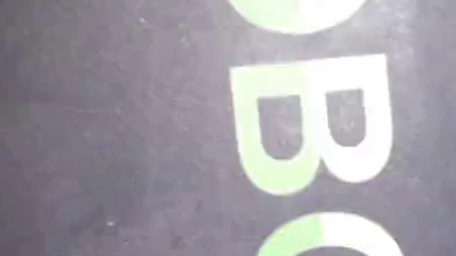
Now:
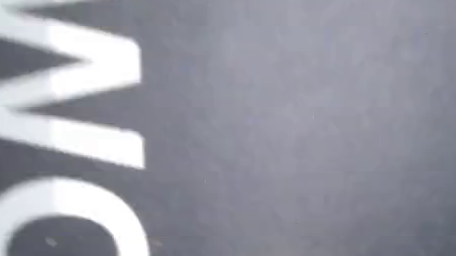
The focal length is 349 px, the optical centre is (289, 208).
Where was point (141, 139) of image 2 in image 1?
out of view
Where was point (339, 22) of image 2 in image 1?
out of view
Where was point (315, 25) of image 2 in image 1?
out of view
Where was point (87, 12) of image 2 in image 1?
out of view
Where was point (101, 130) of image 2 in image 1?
out of view
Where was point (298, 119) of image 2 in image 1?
out of view
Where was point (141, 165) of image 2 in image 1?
out of view
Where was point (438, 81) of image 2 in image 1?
out of view
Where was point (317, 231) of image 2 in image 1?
out of view
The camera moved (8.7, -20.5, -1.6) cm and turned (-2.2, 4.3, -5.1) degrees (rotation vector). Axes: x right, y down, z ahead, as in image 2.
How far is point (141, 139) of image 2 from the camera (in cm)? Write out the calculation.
In image 1: out of view, so can't triangulate
Estimated depth ~ 9.5 cm
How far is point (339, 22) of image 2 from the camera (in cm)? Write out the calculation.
In image 1: out of view, so can't triangulate
Estimated depth ~ 9.9 cm
